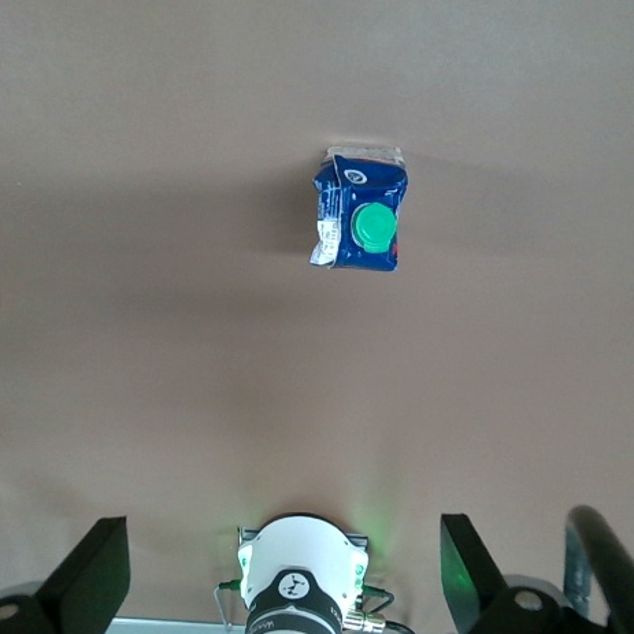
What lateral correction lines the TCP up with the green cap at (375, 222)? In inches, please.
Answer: 2 inches right, approximately.
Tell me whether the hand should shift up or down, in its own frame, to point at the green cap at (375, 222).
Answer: Move up.
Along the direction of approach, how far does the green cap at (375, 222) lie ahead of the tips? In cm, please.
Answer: About 23 centimeters along the axis.
